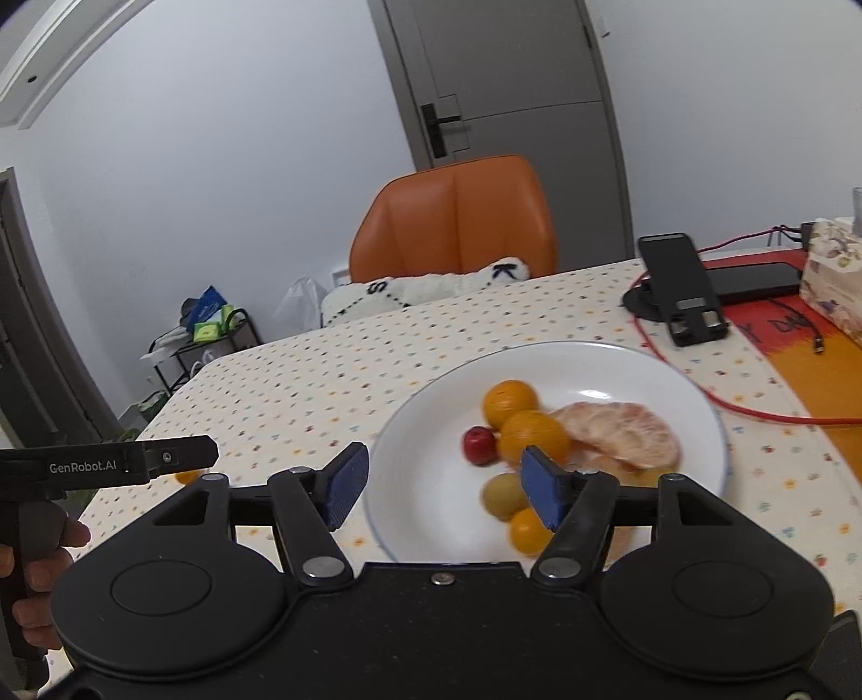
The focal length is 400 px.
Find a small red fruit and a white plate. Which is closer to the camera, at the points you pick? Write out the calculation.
Small red fruit: pixel (477, 443), depth ≈ 24.7 cm
White plate: pixel (426, 513), depth ≈ 22.2 cm
Depths: 22.2 < 24.7
Closer to the camera: white plate
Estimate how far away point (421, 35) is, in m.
1.245
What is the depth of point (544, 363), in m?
0.288
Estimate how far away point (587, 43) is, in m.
1.223
